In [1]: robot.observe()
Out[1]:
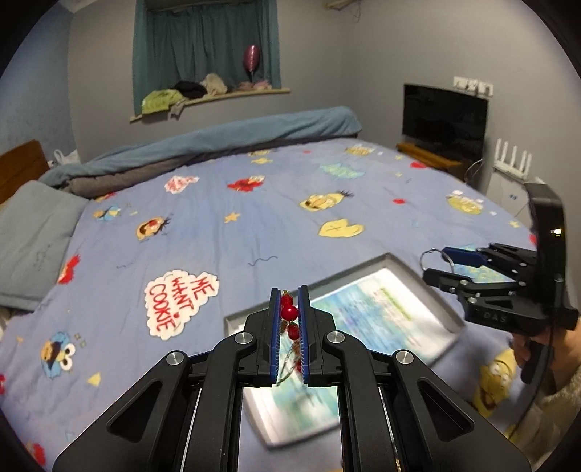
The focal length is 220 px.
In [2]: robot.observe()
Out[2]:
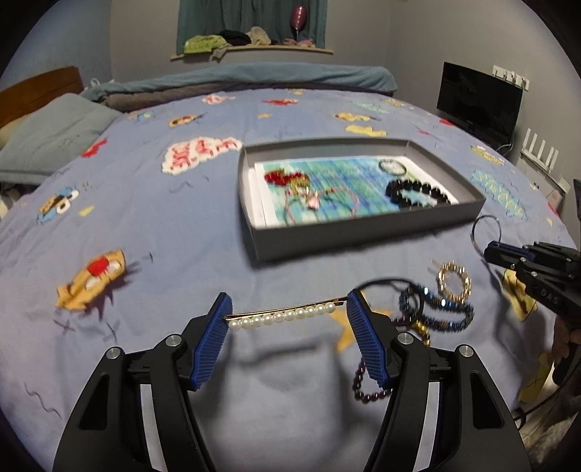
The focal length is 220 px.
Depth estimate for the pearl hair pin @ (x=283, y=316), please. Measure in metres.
~0.111 m.

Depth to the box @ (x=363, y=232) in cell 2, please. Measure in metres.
~0.186 m.

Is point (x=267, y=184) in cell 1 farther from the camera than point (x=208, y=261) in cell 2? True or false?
True.

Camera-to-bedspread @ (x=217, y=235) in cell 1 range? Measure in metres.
~0.502 m.

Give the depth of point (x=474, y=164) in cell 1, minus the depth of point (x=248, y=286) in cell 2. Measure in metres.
0.833 m.

